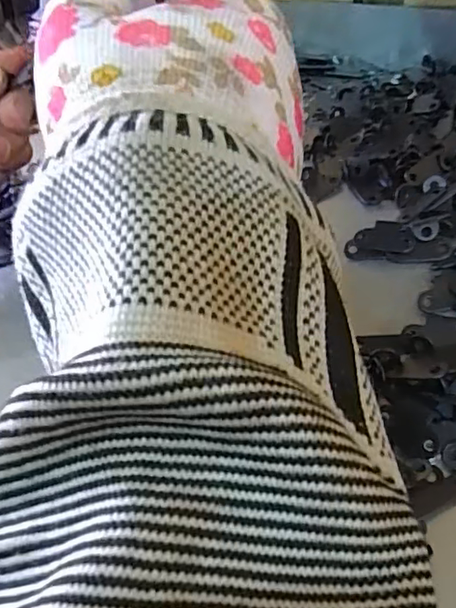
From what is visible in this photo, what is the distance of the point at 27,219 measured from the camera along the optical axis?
13.3 cm

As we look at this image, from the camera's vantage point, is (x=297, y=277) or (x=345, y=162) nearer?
(x=297, y=277)

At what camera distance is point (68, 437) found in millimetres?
98

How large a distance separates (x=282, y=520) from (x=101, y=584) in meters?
0.031

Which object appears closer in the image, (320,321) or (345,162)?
(320,321)

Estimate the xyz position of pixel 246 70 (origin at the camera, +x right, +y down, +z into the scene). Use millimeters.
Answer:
(7, -59, 150)

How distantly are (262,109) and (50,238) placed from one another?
0.065m

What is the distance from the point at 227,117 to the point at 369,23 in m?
0.306

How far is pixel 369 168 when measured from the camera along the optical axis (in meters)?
0.298

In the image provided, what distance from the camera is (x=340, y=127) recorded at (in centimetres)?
34.4

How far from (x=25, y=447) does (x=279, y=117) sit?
0.367 feet

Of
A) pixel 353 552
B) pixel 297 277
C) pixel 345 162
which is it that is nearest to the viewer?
pixel 353 552

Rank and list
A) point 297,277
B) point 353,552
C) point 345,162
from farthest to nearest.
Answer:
point 345,162 > point 297,277 > point 353,552

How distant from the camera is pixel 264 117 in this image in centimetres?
15.2

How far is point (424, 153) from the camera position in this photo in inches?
11.41

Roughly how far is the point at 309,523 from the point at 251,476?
1.3 cm

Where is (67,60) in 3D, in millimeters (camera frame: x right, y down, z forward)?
(-37, -57, 147)

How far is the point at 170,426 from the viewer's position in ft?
0.303

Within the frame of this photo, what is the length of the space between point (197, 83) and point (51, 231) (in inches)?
1.99

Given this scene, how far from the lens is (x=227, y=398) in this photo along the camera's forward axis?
0.086 metres

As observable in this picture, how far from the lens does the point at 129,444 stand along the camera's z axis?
0.096m

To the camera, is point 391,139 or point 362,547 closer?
point 362,547

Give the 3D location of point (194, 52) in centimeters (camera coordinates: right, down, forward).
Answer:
(-0.7, -5.9, 14.3)
